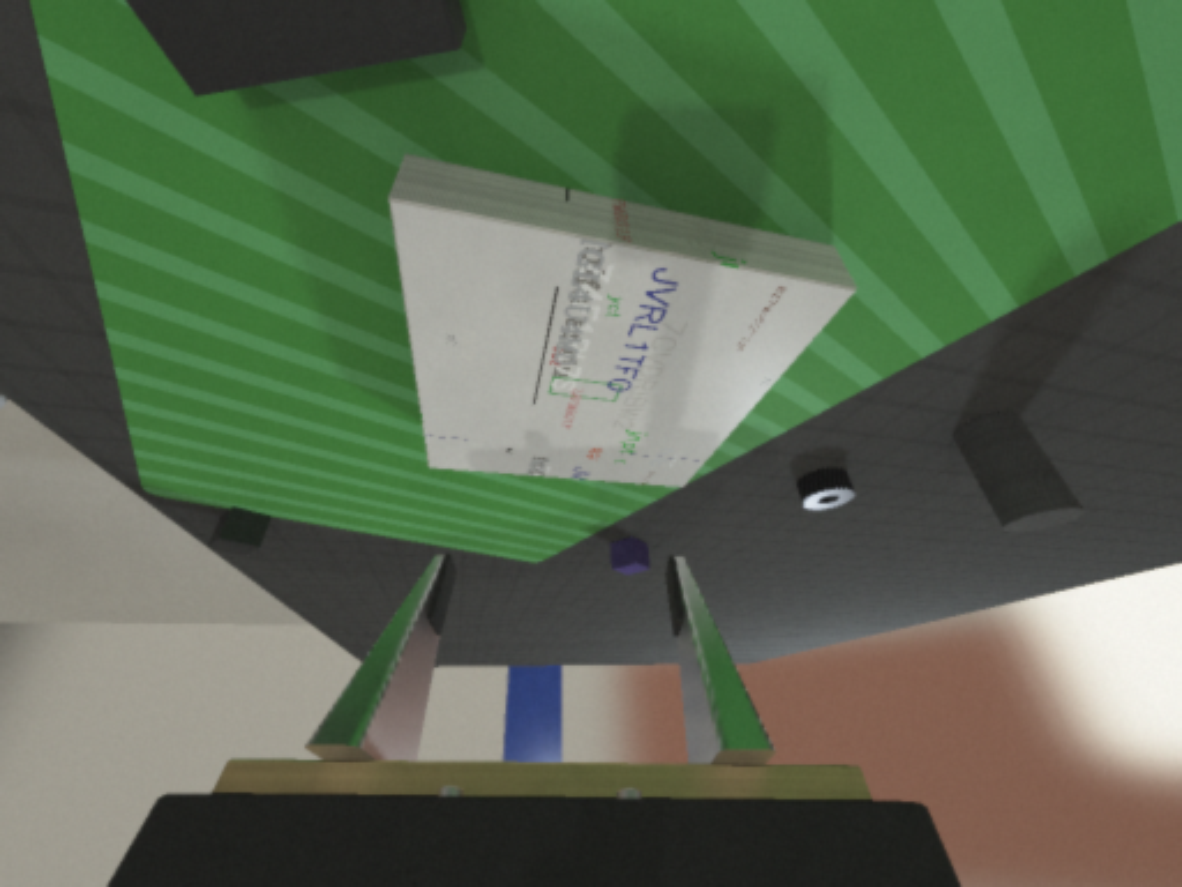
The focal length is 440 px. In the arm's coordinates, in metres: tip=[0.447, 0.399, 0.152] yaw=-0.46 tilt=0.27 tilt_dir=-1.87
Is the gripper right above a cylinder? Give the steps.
Cylinder: at (1014, 472)
Going straight down, the gripper lands at: (560, 352)
Gap right in the image ≈ 0.255 m
Gap up in the image ≈ -0.094 m
Image right, in the arm's axes = (cos(yaw), sin(yaw)) = (cos(-0.46), sin(-0.46)) = (0.896, -0.444)
Image up, in the arm's axes = (-sin(yaw), cos(yaw)) = (0.444, 0.896)
Move = gap right × image right + gap up × image up = 0.255 × (0.896, -0.444) + (-0.094) × (0.444, 0.896) = (0.187, -0.197) m
New position = tip + move = (0.447, 0.399) + (0.187, -0.197) = (0.634, 0.202) m
Distance to move = √(0.187² + (-0.197)²) = 0.272 m
Lined up (within 0.02 m)? 0.272 ≥ 0.02, so no
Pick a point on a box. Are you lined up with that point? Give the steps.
Box: at (592, 324)
Going straight down, the gripper lands at: (560, 352)
Gap right in the image ≈ 0.012 m
Gap up in the image ≈ 0.015 m
Image right, in the arm's axes = (cos(yaw), sin(yaw)) = (cos(-0.46), sin(-0.46)) = (0.896, -0.444)
Image up, in the arm's axes = (-sin(yaw), cos(yaw)) = (0.444, 0.896)
Move = gap right × image right + gap up × image up = 0.012 × (0.896, -0.444) + 0.015 × (0.444, 0.896) = (0.017, 0.008) m
New position = tip + move = (0.447, 0.399) + (0.017, 0.008) = (0.464, 0.407) m
Distance to move = √(0.017² + 0.008²) = 0.019 m
Lined up (within 0.02 m)? 0.019 < 0.02, so yes
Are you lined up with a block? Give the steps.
Block: at (629, 555)
Going straight down, the gripper lands at: (560, 352)
Gap right in the image ≈ 0.048 m
Gap up in the image ≈ -0.283 m
Image right, in the arm's axes = (cos(yaw), sin(yaw)) = (cos(-0.46), sin(-0.46)) = (0.896, -0.444)
Image up, in the arm's axes = (-sin(yaw), cos(yaw)) = (0.444, 0.896)
Move = gap right × image right + gap up × image up = 0.048 × (0.896, -0.444) + (-0.283) × (0.444, 0.896) = (-0.083, -0.275) m
New position = tip + move = (0.447, 0.399) + (-0.083, -0.275) = (0.364, 0.124) m
Distance to move = √((-0.083)² + (-0.275)²) = 0.287 m
Lined up (within 0.02 m)? 0.287 ≥ 0.02, so no
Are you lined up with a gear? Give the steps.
Gear: at (825, 486)
Going straight down, the gripper lands at: (560, 352)
Gap right in the image ≈ 0.182 m
Gap up in the image ≈ -0.158 m
Image right, in the arm's axes = (cos(yaw), sin(yaw)) = (cos(-0.46), sin(-0.46)) = (0.896, -0.444)
Image up, in the arm's axes = (-sin(yaw), cos(yaw)) = (0.444, 0.896)
Move = gap right × image right + gap up × image up = 0.182 × (0.896, -0.444) + (-0.158) × (0.444, 0.896) = (0.093, -0.222) m
New position = tip + move = (0.447, 0.399) + (0.093, -0.222) = (0.540, 0.177) m
Distance to move = √(0.093² + (-0.222)²) = 0.241 m
Lined up (within 0.02 m)? 0.241 ≥ 0.02, so no
